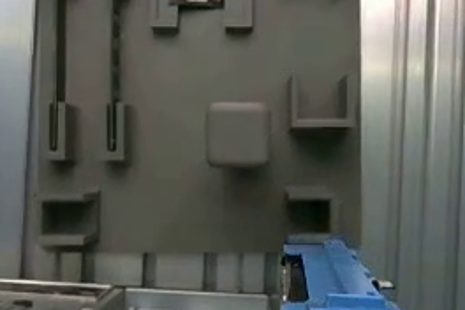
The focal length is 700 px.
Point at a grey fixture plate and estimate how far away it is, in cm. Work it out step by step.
Pixel: (206, 87)
Edges: (36, 96), (360, 96)
Apparent span = 360 - 36 = 324 px
Real span ≈ 20.5 cm
Distance from the camera = focal length * real span / apparent span = 700 * 20.5 / 324 = 44.3 cm
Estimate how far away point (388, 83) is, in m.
0.461
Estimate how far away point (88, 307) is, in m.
0.372
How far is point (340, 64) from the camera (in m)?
0.452
